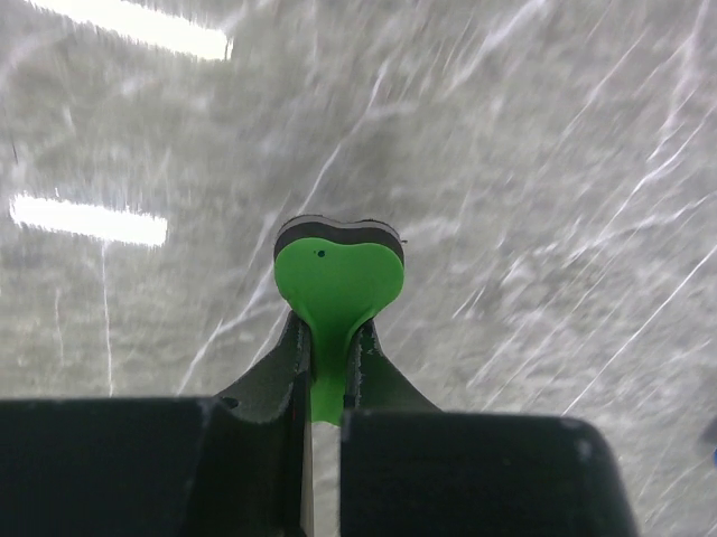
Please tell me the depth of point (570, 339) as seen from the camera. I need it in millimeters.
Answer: 335
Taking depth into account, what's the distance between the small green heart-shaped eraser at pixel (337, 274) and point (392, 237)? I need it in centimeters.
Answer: 1.9
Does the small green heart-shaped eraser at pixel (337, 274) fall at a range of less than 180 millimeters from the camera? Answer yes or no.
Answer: yes
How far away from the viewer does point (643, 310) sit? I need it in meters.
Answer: 0.346
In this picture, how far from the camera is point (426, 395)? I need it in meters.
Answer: 0.315
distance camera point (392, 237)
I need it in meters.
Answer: 0.123
